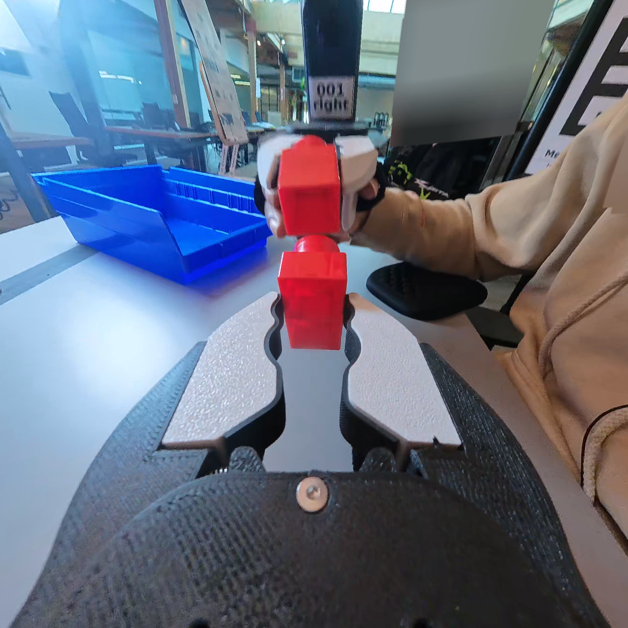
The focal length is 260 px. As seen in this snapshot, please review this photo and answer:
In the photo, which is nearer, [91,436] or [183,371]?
[183,371]

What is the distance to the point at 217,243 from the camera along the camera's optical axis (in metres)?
0.364

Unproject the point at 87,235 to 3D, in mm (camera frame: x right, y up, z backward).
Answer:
(-360, 124, -419)

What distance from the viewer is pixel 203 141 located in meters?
3.285

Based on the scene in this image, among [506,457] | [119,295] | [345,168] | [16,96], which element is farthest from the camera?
[16,96]

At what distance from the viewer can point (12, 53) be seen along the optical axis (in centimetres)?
346.3

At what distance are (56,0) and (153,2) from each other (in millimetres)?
5702

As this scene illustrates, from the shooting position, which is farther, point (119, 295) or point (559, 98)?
point (559, 98)

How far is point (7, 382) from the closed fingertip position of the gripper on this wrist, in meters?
0.275

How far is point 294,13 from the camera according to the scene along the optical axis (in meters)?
4.861

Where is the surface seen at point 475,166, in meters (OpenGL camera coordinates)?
(0.544, 0.494, -0.885)

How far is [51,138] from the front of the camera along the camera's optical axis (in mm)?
1547

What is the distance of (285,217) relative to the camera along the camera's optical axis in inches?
5.60

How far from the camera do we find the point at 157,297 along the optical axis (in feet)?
1.114

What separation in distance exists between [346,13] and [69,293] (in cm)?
40.4

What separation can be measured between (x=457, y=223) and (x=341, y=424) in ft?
1.248

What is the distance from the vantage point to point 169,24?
3.784 m

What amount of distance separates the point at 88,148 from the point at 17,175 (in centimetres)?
361.4

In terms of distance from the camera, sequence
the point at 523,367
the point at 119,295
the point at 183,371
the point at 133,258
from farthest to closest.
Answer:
the point at 133,258 → the point at 119,295 → the point at 523,367 → the point at 183,371

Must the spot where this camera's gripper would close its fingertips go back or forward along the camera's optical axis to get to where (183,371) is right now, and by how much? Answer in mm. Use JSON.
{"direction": "back", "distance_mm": 63}

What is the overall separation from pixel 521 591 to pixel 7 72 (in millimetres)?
6158

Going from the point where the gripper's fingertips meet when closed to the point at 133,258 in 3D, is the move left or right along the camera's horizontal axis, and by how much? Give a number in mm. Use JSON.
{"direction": "left", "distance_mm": 266}

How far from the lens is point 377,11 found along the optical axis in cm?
462.6

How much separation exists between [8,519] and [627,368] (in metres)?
0.417

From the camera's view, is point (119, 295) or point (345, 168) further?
point (119, 295)

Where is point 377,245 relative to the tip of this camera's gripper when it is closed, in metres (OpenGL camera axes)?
(0.088, 0.085, -0.215)

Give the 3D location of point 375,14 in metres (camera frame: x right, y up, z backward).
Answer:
(1.089, 5.285, -4.655)
